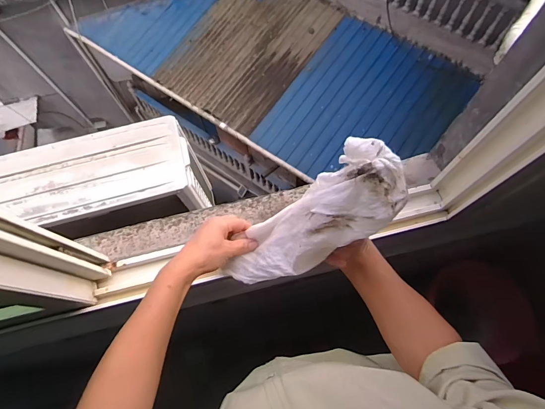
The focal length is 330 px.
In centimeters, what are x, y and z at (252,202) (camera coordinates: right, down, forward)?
(-4.3, -0.5, 70.0)

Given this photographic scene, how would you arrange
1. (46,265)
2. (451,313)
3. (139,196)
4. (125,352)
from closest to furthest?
(125,352)
(46,265)
(139,196)
(451,313)

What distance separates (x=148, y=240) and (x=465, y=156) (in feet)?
1.961

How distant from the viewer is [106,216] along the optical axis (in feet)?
3.209

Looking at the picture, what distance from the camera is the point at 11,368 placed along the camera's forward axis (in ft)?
3.540

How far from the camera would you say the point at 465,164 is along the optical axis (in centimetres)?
54.7

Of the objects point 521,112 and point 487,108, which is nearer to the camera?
point 521,112

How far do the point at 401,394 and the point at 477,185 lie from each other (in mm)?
407

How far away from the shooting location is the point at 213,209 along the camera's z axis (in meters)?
0.700

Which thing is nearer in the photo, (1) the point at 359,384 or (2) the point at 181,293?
(1) the point at 359,384

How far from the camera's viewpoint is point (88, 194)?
0.929m

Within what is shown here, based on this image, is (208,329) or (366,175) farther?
(208,329)

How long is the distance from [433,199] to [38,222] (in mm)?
1001

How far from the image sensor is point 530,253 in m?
1.035

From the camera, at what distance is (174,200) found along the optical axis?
1.024 meters

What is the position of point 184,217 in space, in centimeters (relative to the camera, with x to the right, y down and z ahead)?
(-18.6, 2.8, 69.2)

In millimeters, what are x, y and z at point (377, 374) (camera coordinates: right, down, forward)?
(93, 150, 291)

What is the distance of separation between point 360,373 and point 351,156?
202 mm

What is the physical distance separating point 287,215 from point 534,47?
0.382m

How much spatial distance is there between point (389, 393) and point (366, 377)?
0.074 feet

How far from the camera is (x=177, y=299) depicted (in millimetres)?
403

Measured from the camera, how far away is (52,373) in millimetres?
1173

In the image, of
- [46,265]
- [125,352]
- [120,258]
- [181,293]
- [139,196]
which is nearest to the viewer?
[125,352]
